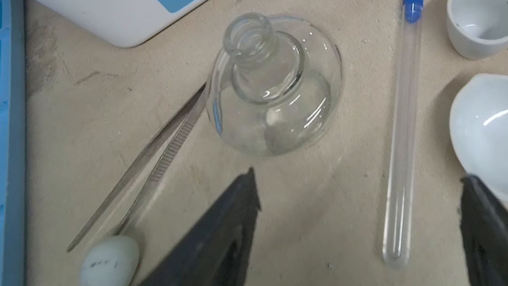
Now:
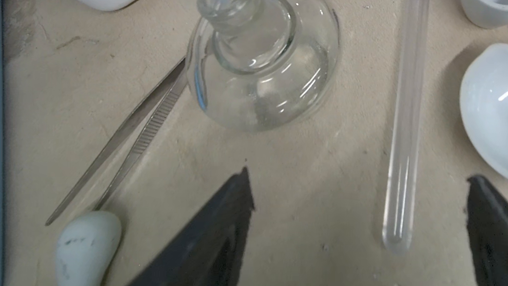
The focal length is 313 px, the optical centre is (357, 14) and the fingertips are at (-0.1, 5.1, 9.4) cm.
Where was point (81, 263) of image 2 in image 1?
[104, 285]
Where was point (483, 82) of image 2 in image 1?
[470, 108]
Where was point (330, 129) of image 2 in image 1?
[334, 155]
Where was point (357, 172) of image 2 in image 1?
[358, 194]
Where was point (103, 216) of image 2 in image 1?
[122, 241]
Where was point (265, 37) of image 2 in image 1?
[278, 71]
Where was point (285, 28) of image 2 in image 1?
[295, 63]
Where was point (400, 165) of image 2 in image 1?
[397, 186]
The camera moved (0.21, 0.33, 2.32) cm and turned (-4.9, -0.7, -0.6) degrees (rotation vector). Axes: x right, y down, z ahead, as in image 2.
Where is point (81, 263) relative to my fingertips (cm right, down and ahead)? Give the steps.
In image 1: (104, 285)
Lens distortion: small
Without the rotation = (104, 285) rotated by (4.9, 0.7, 0.6) degrees = (124, 237)
Shift in x = 124 − 81 = 43 px
Pixels from centre = 124 − 357 = -233 px
Depth = (focal length × move right − pixels from centre × move ahead) / shift = (313 × 0.21 − (-233) × 2.32) / 43 = (65.73 − (-540.56)) / 43 = 606.29 / 43 = 14.1 cm
Right of the camera ≈ -12.4 cm
Down from the camera ≈ 10.5 cm
Offset = (right, down, depth) − fingertips = (-12.4, 10.5, 14.1) − (-0.1, 5.1, 9.4) = (-12.3, 5.4, 4.7) cm
Between the fingers? no
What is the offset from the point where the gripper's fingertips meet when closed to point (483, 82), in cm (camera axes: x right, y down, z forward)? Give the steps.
In image 1: (470, 108)
Lens distortion: small
Without the rotation = (470, 108) rotated by (4.9, 0.7, 0.6) degrees = (471, 81)
Shift in x = 471 − 483 = -12 px
Pixels from centre = 471 − 357 = 114 px
Depth = (focal length × move right − pixels from centre × move ahead) / shift = (313 × 0.21 − 114 × 2.32) / (-12) = (65.73 − 264.48) / (-12) = -198.75 / (-12) = 16.6 cm
Right of the camera ≈ 6.7 cm
Down from the camera ≈ 3.3 cm
Offset = (right, down, depth) − fingertips = (6.7, 3.3, 16.6) − (-0.1, 5.1, 9.4) = (6.8, -1.8, 7.2) cm
Between the fingers? no
